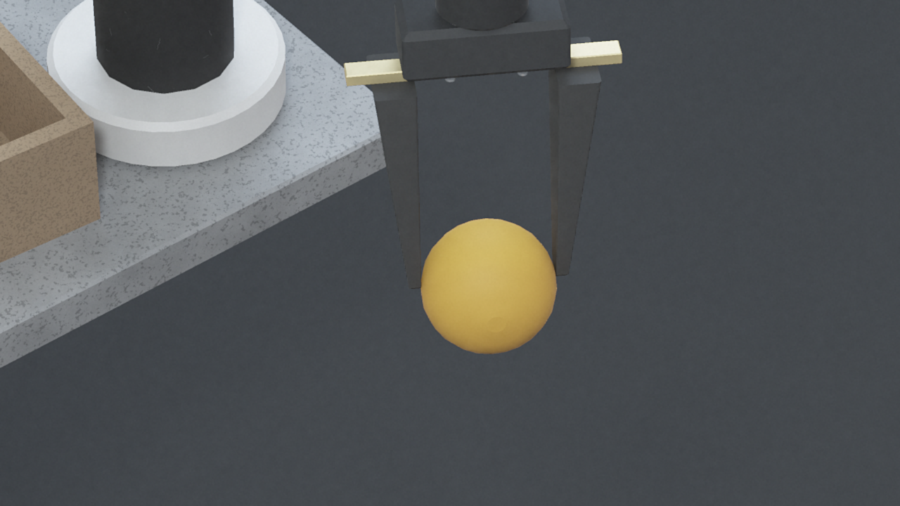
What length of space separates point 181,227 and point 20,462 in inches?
31.24

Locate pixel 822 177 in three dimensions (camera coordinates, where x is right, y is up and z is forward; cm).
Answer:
(32.0, 6.5, 309.8)

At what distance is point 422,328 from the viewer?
2.96 meters

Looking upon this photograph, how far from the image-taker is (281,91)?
2.16m

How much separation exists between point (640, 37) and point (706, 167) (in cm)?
18.0

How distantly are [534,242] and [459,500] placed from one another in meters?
1.09

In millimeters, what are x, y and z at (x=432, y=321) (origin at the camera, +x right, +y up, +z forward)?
(-9, -33, 1756)

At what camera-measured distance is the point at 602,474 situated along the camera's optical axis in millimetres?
2842

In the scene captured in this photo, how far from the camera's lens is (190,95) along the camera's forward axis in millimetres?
2123

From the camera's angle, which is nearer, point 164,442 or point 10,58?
point 10,58

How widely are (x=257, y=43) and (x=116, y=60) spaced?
9.0 cm

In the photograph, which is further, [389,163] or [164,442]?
[164,442]

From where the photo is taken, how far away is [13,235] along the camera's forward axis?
2061 mm

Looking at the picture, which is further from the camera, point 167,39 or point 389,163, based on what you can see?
point 167,39

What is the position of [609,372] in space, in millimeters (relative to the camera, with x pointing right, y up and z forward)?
(129, -97, 2924)

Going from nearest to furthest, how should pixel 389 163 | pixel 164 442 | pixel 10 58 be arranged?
pixel 389 163
pixel 10 58
pixel 164 442

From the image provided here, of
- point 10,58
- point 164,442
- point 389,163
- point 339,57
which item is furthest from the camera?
point 339,57

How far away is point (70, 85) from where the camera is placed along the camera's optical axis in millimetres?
2128

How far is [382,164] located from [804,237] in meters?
0.94

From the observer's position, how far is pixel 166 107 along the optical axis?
211.5 centimetres

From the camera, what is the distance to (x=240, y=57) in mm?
2149

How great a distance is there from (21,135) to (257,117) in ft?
0.46

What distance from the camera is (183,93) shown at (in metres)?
2.12
